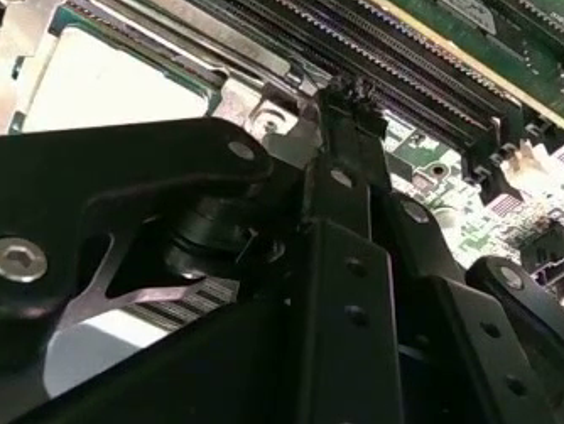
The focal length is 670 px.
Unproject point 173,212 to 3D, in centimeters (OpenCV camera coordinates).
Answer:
(-1.7, 0.0, 10.3)

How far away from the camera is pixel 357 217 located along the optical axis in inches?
4.41

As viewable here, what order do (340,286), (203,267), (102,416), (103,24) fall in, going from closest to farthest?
(102,416) < (340,286) < (203,267) < (103,24)

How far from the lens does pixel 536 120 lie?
5.62 inches

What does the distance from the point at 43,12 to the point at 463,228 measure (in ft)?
0.403

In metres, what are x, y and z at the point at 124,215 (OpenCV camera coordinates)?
(-0.022, 0.000, 0.093)

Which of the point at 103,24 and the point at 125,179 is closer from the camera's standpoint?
the point at 125,179

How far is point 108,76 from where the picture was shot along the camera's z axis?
15.8 cm

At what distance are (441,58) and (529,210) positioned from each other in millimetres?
54

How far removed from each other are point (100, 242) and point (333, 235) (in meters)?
0.033

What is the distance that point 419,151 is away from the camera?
17.1 centimetres

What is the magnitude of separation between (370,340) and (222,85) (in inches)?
3.76

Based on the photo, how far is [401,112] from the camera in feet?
0.516

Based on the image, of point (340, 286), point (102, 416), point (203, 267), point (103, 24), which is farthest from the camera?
point (103, 24)

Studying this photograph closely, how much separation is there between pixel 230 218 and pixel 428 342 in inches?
1.40

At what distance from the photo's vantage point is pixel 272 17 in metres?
0.144

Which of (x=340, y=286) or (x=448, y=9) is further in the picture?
(x=448, y=9)

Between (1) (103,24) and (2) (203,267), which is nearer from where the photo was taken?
(2) (203,267)

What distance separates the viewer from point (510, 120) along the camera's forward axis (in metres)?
0.153

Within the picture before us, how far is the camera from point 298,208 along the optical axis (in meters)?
0.112

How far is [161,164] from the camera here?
0.099m

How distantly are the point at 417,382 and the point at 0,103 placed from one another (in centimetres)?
13.2

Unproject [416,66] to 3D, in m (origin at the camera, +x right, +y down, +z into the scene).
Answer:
(0.030, -0.033, 0.149)
